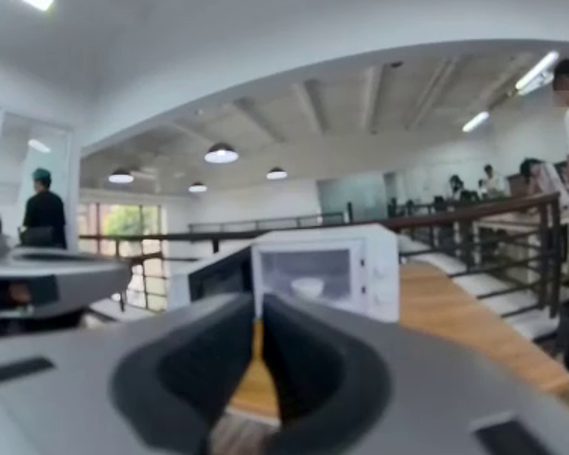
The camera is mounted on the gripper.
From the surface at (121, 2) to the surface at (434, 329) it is twelve feet.
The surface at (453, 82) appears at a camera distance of ten feet.
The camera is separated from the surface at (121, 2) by four feet.
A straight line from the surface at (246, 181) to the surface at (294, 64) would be thirteen feet long.
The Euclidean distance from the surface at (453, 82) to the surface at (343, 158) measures nine feet.
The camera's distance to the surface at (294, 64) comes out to four feet.
